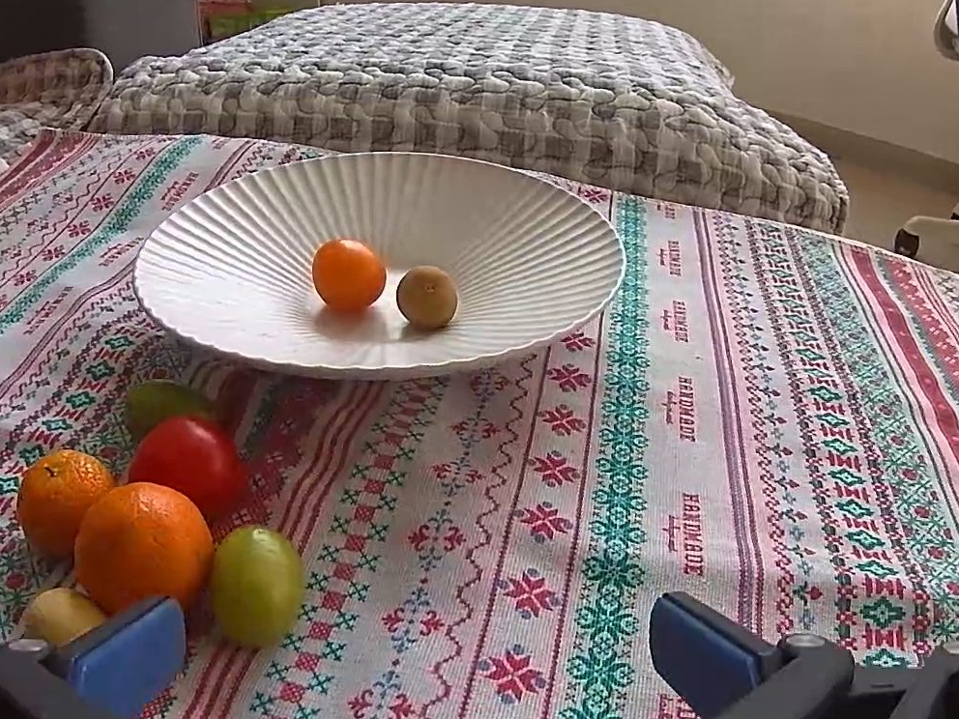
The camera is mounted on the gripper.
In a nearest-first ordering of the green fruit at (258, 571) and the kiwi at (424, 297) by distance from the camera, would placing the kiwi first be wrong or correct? wrong
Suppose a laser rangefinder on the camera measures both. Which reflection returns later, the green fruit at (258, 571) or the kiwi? the kiwi
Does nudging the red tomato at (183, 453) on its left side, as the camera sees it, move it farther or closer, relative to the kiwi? closer
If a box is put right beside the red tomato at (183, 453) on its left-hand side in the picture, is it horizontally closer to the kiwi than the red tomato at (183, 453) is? no
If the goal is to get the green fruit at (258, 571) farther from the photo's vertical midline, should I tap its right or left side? right
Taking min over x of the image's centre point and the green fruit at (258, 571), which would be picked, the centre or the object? the object
